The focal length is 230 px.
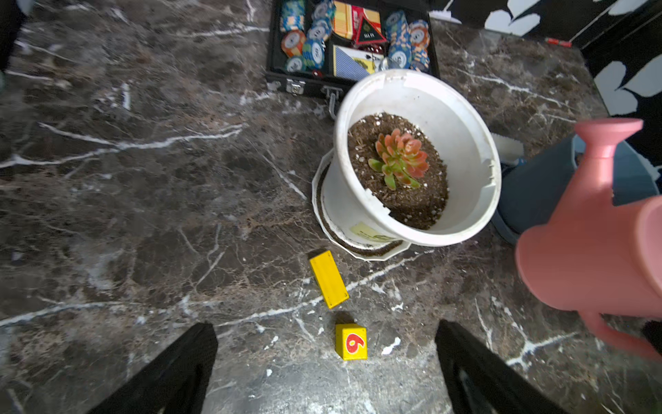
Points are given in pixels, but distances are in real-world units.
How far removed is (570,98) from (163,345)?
0.860m

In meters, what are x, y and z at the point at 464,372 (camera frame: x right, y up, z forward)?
(0.048, -0.056, 0.080)

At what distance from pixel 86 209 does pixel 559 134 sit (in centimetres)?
80.5

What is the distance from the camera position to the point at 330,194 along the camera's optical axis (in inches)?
10.98

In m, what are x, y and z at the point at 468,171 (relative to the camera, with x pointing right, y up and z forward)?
(0.154, 0.029, 0.248)

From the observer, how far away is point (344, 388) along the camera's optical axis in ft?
0.877

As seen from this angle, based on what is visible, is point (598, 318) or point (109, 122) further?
point (109, 122)

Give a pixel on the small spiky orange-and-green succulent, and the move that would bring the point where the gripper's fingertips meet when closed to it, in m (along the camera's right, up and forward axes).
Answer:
(400, 158), offset (0.077, 0.092, 0.144)

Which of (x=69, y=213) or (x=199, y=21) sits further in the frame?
(x=199, y=21)

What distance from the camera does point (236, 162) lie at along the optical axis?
0.316 m

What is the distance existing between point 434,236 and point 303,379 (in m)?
0.211

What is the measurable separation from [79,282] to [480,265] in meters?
0.506

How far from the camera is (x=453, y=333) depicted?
0.085 metres

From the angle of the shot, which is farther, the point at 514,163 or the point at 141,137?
the point at 514,163

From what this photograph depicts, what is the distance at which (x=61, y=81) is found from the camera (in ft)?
0.973

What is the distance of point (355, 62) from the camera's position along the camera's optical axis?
1.243 ft

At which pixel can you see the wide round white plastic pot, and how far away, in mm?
[477,143], 240 mm

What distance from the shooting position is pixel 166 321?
0.249 metres

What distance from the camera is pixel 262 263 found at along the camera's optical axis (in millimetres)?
287
